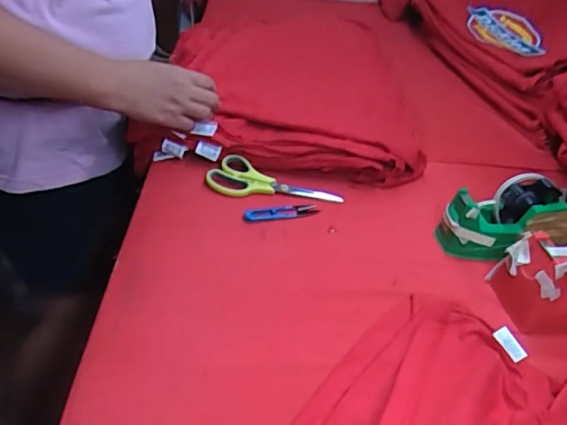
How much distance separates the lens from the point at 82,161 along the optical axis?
77.7cm

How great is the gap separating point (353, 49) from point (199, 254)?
64.6 centimetres

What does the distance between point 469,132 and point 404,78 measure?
19.8 centimetres

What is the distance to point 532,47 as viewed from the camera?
3.468 ft

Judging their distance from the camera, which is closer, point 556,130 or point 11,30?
point 11,30

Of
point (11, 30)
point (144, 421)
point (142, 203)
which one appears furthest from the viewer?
point (142, 203)

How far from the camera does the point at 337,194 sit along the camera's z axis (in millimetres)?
718

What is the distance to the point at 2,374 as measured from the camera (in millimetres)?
1443

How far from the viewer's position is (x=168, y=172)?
728 millimetres

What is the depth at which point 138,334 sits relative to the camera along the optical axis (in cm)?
49.6

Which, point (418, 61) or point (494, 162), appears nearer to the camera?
point (494, 162)

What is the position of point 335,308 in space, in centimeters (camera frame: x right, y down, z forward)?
(5.7, 10.5, 55.3)

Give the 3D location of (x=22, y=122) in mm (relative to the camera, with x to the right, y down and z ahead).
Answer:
(-350, -122, 679)

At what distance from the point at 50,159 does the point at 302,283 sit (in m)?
0.419

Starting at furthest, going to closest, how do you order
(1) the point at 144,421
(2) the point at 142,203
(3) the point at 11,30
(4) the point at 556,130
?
(4) the point at 556,130 > (2) the point at 142,203 > (3) the point at 11,30 > (1) the point at 144,421

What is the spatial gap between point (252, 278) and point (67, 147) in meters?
0.374

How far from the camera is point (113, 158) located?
2.728 ft

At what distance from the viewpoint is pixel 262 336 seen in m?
0.515

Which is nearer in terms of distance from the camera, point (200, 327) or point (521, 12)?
point (200, 327)

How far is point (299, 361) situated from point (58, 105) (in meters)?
0.488

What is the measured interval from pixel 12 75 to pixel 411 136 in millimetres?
580

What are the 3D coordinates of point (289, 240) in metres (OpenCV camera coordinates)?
(0.007, 0.035, 0.634)

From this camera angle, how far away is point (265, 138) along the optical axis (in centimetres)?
74.0
